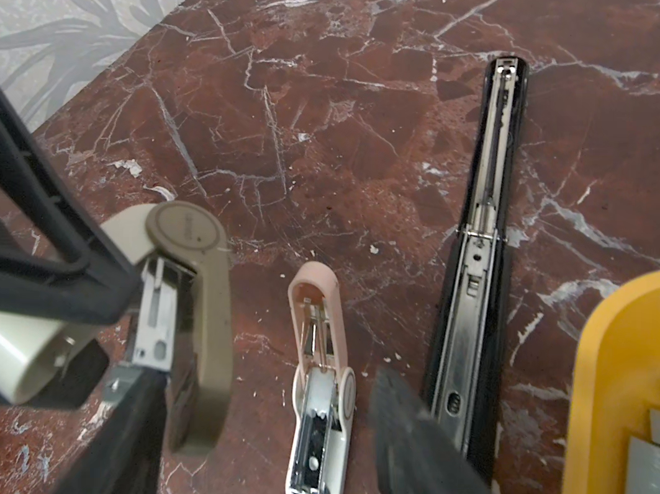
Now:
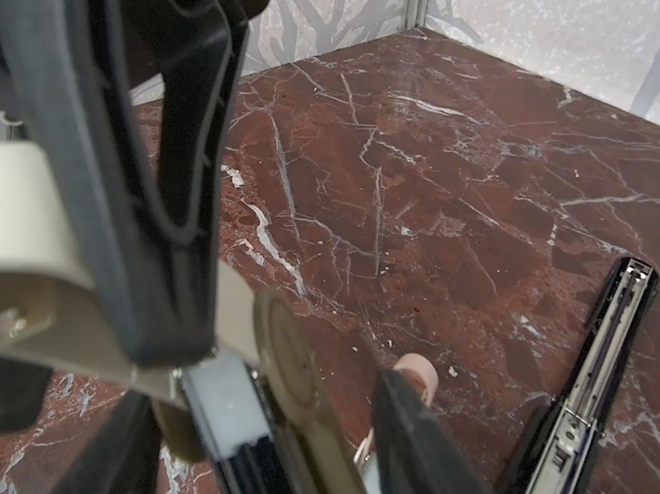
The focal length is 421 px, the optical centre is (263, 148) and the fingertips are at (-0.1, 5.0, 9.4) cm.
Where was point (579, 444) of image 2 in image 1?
[487, 260]
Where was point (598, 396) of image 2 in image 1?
[497, 206]
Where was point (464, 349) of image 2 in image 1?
[380, 222]
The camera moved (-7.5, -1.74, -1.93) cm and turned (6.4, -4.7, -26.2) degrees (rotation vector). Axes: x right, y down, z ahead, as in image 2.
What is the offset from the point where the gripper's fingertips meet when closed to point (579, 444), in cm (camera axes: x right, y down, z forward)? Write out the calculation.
Match in image 1: (487, 260)
Lens distortion: small
Corrected for the turn = (487, 260) rotated by (-6.4, 4.7, 26.2) degrees = (453, 423)
Shift in x = 453 − 579 = -126 px
Pixels from centre = 453 − 263 = 190 px
Depth = (focal length × move right − pixels from centre × move ahead) ÷ shift = (421 × (-7.5) − 190 × (-1.93)) ÷ (-126) = (-3157.5 − (-366.7)) ÷ (-126) = -2790.8 ÷ (-126) = 22.1 cm
Right of the camera ≈ 16.7 cm
Down from the camera ≈ 14.6 cm
From the fingertips = (right, down, depth) − fingertips = (16.7, 14.6, 22.1) − (-0.1, 5.0, 9.4) = (16.8, 9.6, 12.7) cm
Between the fingers? no
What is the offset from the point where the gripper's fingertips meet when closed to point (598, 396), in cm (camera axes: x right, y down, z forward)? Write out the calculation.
Match in image 1: (497, 206)
Lens distortion: small
Corrected for the turn = (497, 206) rotated by (-6.4, 4.7, 26.2) degrees = (487, 372)
Shift in x = 487 − 598 = -111 px
Pixels from centre = 487 − 263 = 224 px
Depth = (focal length × move right − pixels from centre × move ahead) ÷ shift = (421 × (-7.5) − 224 × (-1.93)) ÷ (-111) = (-3157.5 − (-432.32)) ÷ (-111) = -2725.18 ÷ (-111) = 24.6 cm
Right of the camera ≈ 19.7 cm
Down from the camera ≈ 13.7 cm
From the fingertips = (right, down, depth) − fingertips = (19.7, 13.7, 24.6) − (-0.1, 5.0, 9.4) = (19.8, 8.7, 15.2) cm
Between the fingers? no
